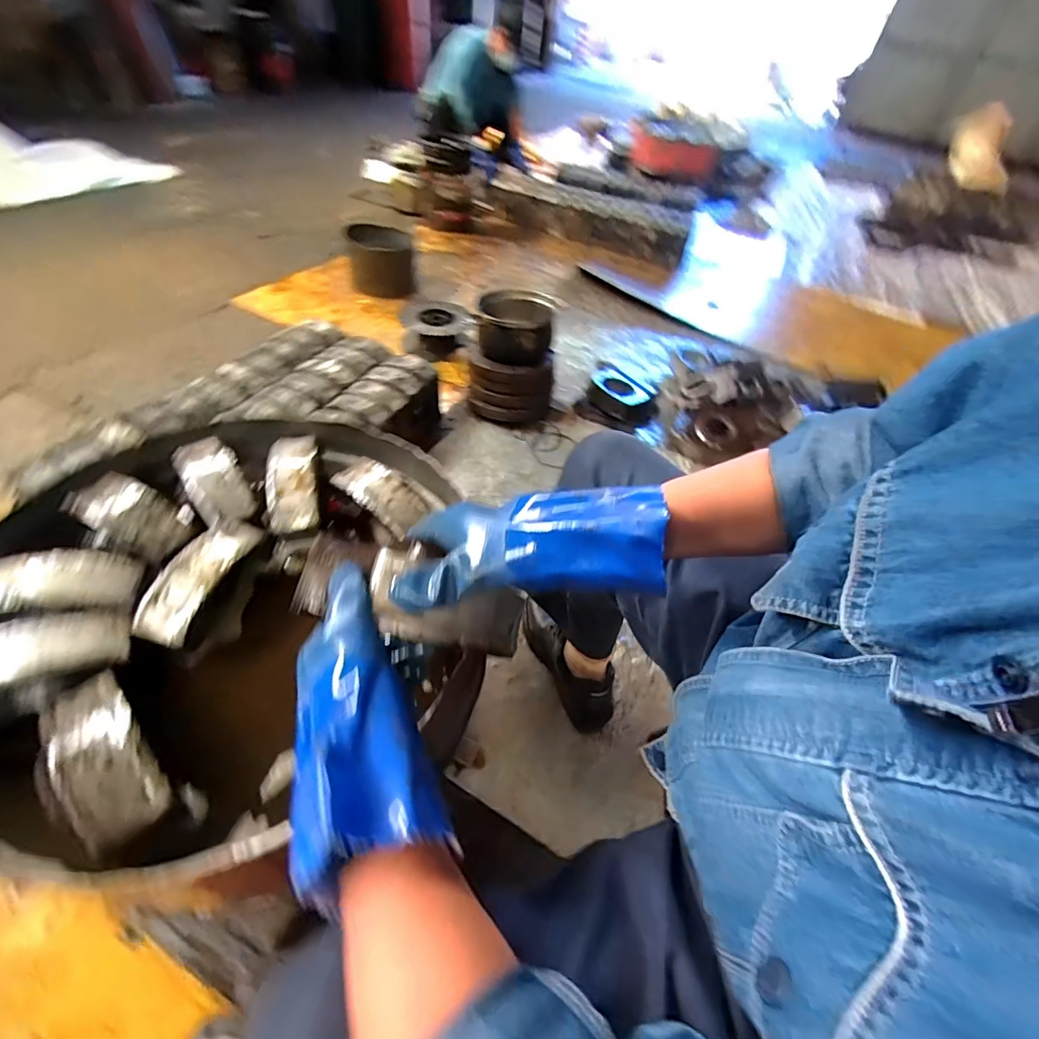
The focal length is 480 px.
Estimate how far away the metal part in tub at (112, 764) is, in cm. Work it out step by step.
Opposite edges: (56, 698), (133, 839)
Real size ~ 14.3 cm
Size in pixels = sqrt((133 - 56)**2 + (839 - 698)**2) = 161 px
Depth = focal length * real size / size in pixels = 480 * 14.3 / 161 = 42.6 cm
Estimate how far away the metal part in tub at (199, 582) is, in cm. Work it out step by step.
Opposite edges: (245, 523), (153, 643)
Real size ~ 17.7 cm
Size in pixels = sqrt((245 - 153)**2 + (643 - 523)**2) = 151 px
Depth = focal length * real size / size in pixels = 480 * 17.7 / 151 = 56.3 cm
